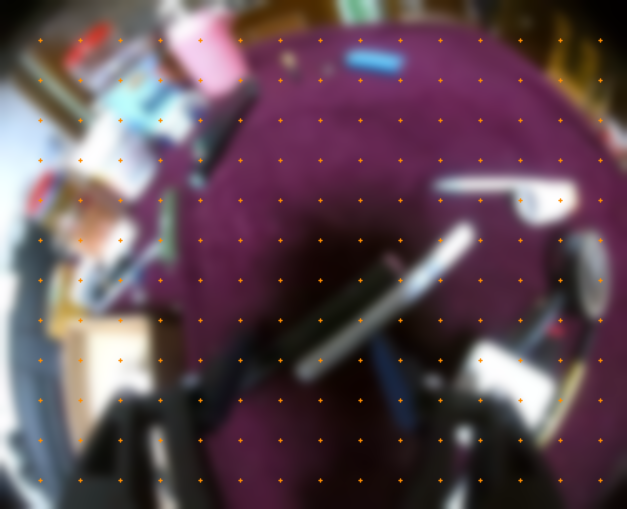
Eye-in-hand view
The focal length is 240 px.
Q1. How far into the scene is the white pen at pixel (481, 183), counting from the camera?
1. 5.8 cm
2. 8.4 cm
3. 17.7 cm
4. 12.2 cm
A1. 4

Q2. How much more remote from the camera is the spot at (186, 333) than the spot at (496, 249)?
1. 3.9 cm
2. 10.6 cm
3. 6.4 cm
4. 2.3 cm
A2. 1

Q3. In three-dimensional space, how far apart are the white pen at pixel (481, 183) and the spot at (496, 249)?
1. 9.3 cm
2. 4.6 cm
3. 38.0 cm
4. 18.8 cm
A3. 2

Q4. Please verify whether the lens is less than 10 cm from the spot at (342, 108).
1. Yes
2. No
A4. 2

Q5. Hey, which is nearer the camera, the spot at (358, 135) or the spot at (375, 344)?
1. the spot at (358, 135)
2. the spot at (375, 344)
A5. 2

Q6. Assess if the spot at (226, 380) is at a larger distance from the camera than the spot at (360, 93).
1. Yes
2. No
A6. 2

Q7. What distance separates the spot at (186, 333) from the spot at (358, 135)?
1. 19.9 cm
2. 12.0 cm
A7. 1

